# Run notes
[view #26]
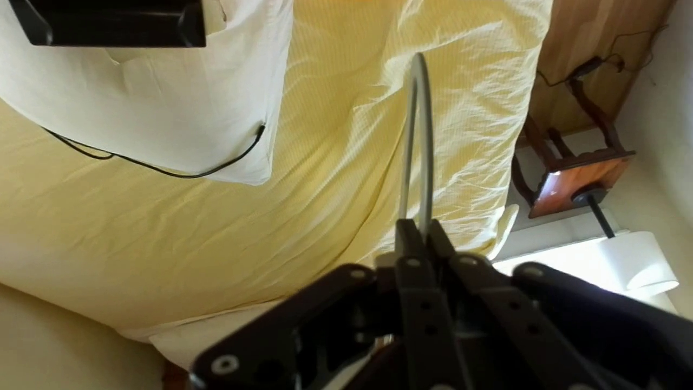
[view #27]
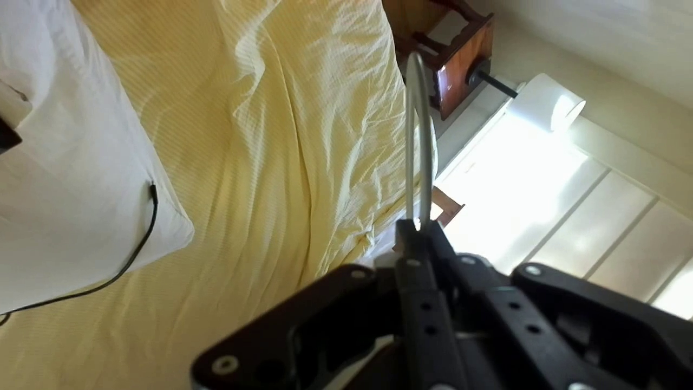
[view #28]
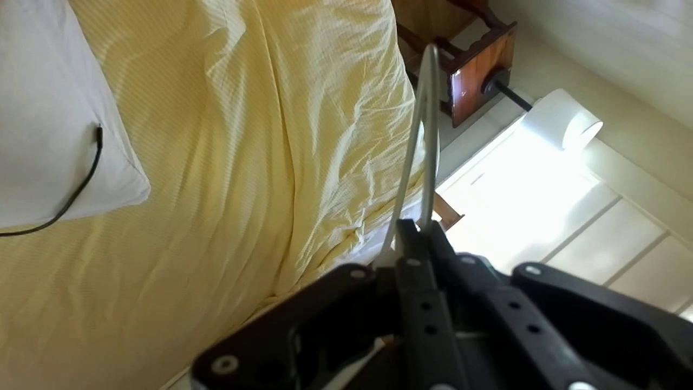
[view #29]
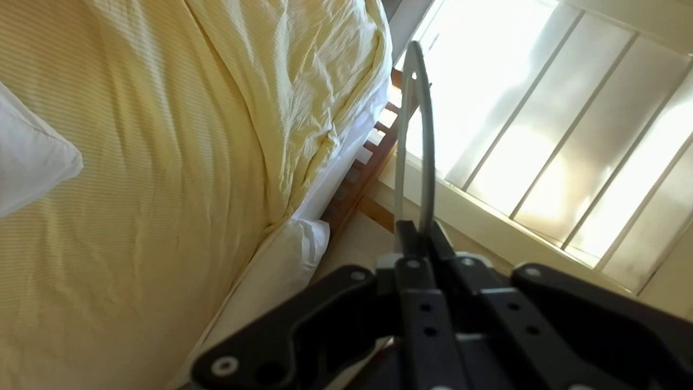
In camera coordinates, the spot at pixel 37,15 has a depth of 0.527 m.
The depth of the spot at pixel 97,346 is 1.044 m.
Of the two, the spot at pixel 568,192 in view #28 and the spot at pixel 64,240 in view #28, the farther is the spot at pixel 568,192 in view #28.
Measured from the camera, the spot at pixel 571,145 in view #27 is 2.093 m away.
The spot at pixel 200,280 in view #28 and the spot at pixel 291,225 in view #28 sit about 0.308 m from each other.
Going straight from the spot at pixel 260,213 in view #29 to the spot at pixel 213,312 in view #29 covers 0.461 m.
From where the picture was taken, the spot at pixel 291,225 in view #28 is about 1.229 m away.
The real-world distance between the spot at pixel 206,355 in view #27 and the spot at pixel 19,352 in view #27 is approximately 0.922 m.
